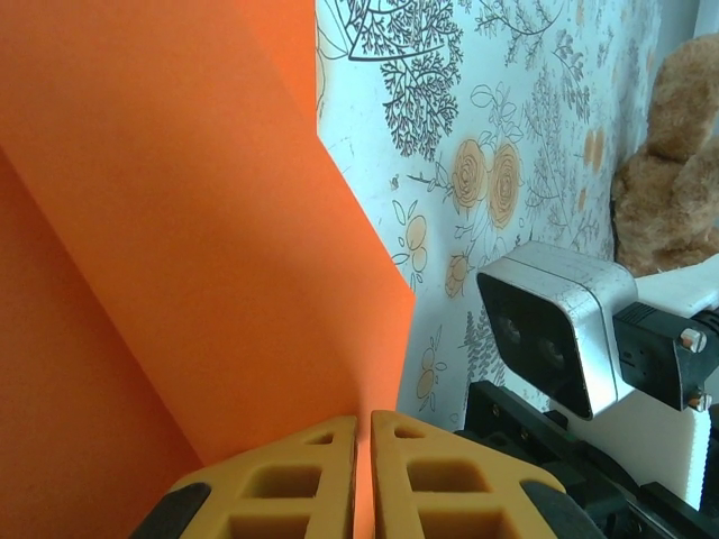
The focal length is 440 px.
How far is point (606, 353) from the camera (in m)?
0.114
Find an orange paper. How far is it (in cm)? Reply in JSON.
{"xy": [158, 135], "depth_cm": 7.2}
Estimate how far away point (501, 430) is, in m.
0.164
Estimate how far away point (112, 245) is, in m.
0.072
